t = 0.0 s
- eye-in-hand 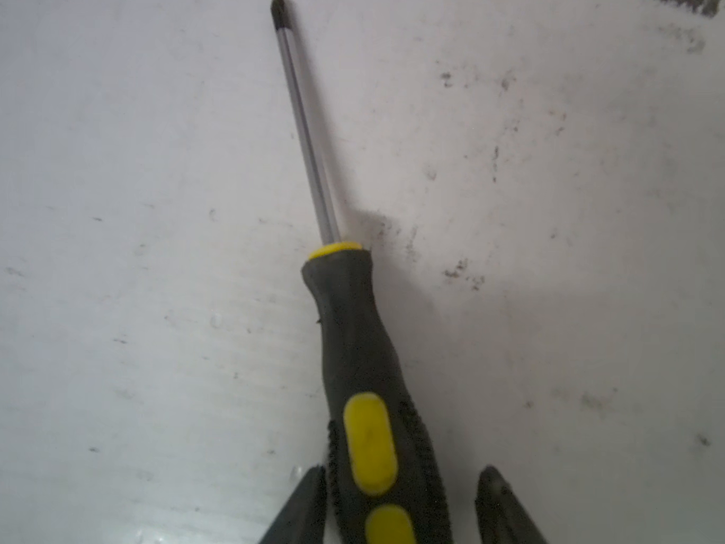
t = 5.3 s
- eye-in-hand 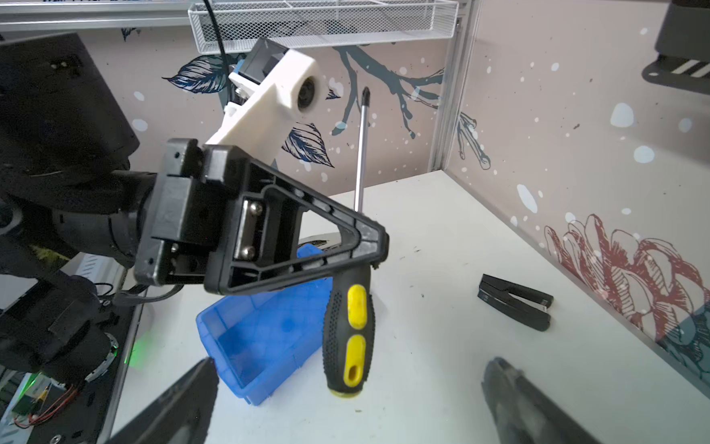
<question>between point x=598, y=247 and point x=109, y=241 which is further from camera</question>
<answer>point x=598, y=247</answer>
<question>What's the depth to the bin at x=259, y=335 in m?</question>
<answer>roughly 0.410 metres</answer>
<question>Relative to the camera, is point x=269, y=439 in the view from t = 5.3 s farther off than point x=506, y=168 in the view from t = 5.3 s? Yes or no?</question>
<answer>no</answer>
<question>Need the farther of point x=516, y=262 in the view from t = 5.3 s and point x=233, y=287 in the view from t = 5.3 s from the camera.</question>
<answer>point x=516, y=262 in the view from t = 5.3 s</answer>
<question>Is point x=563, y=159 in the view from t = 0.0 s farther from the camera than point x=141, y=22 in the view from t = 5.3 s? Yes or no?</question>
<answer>no</answer>
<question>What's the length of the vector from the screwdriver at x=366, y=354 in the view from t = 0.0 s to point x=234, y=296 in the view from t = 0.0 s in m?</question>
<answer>roughly 0.043 metres</answer>
